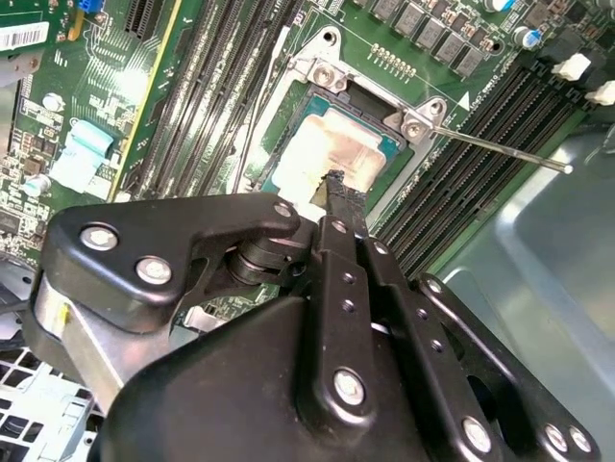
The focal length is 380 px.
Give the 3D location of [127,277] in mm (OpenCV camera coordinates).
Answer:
(-31, 8, 65)

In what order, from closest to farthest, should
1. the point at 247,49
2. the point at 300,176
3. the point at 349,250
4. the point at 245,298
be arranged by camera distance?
the point at 349,250, the point at 247,49, the point at 300,176, the point at 245,298

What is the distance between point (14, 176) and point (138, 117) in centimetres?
9.7

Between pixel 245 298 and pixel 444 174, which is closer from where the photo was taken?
pixel 444 174

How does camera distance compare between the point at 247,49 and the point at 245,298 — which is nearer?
the point at 247,49

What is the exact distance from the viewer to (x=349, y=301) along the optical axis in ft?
0.274

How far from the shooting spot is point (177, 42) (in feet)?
0.447

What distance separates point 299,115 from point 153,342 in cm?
12.5

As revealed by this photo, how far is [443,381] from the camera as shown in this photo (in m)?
0.073

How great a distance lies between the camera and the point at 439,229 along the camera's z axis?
0.661ft

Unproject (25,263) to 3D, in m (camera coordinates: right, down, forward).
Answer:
(-0.161, 0.020, 0.216)

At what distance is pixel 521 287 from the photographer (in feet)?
0.554

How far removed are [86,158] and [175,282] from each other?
0.461 ft

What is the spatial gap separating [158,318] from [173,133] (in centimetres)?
12.5

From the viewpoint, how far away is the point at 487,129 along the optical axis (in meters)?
0.173

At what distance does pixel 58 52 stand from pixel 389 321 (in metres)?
0.169

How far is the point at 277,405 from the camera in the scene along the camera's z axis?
61mm

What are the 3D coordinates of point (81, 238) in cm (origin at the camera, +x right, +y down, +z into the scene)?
(-4.0, 0.2, 6.7)

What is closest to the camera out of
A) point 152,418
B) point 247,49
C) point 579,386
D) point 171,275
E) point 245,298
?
point 152,418

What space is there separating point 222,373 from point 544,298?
0.148 metres

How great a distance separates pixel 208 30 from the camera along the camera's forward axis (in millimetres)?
151

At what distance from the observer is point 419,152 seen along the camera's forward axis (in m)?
0.179

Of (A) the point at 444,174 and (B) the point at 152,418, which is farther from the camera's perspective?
(A) the point at 444,174
